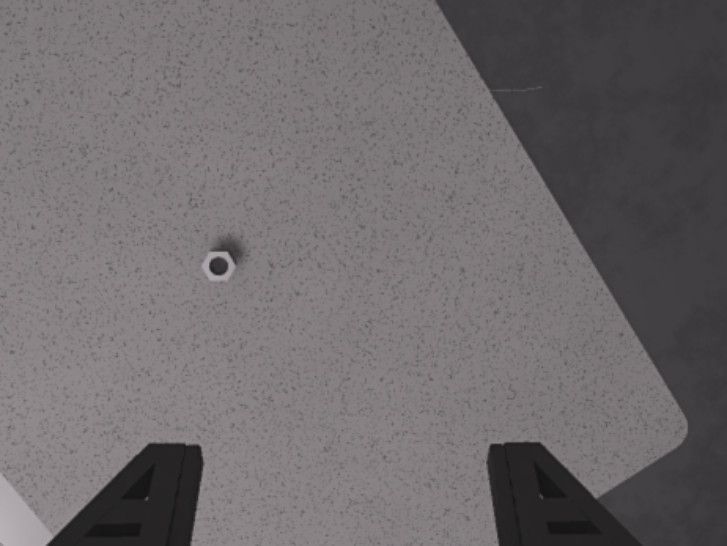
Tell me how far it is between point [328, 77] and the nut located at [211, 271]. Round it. From point [328, 77] to the nut located at [211, 271] it is 10 cm.
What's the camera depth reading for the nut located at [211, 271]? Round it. From the viewpoint of this photo, the nut located at [211, 271] is 37 cm away.
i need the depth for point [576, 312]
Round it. Along the camera's viewing axis, point [576, 312] is 39 cm out.
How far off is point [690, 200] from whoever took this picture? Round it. The estimated depth of point [690, 200] from the camera is 38 cm.
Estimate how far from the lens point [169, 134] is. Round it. From the viewpoint of this photo, point [169, 134] is 36 cm away.
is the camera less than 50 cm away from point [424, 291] Yep
